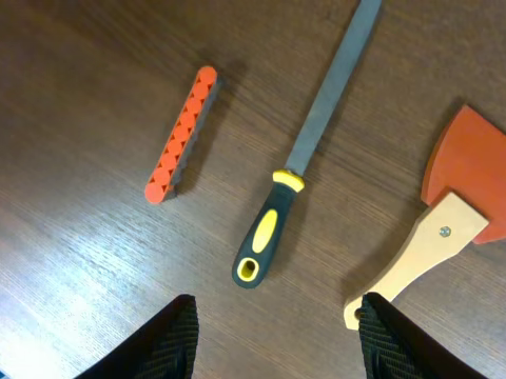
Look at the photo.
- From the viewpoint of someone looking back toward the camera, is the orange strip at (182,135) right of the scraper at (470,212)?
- Yes
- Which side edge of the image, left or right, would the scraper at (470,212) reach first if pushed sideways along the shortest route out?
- Right
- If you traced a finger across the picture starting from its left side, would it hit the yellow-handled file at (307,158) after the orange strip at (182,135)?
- Yes
